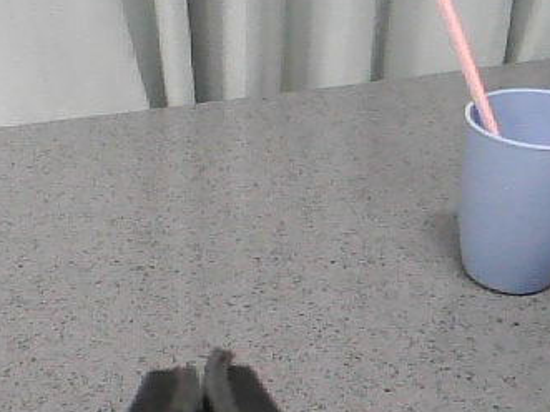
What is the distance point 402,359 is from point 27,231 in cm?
27.3

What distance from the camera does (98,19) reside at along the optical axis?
0.684m

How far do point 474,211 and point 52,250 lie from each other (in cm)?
27.1

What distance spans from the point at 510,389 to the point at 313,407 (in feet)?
0.340

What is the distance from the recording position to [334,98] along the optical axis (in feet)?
2.478

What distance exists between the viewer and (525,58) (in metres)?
0.840

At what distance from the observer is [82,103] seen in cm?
71.6

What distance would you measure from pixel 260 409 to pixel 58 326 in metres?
0.392

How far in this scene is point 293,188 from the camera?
2.017ft

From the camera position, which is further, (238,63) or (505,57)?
(505,57)

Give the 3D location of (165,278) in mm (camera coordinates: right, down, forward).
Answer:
(-70, 46, 513)

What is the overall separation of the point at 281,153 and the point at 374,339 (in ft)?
0.767

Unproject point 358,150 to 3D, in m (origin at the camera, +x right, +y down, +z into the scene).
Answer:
(0.066, -0.045, 0.668)

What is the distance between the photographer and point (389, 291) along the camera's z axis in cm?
50.5

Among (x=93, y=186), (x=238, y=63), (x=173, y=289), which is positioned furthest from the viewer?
(x=238, y=63)

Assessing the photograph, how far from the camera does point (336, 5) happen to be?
75.5 cm

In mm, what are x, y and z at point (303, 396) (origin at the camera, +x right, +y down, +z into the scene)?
(15, 100, 427)

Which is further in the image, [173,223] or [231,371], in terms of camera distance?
[173,223]

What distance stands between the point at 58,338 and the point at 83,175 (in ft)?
0.647

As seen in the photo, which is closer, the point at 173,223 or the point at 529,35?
the point at 173,223

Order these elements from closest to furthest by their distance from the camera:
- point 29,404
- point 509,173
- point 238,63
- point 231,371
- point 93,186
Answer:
point 231,371, point 29,404, point 509,173, point 93,186, point 238,63

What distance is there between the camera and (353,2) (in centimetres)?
75.4

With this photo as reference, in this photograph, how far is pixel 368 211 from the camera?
586 millimetres
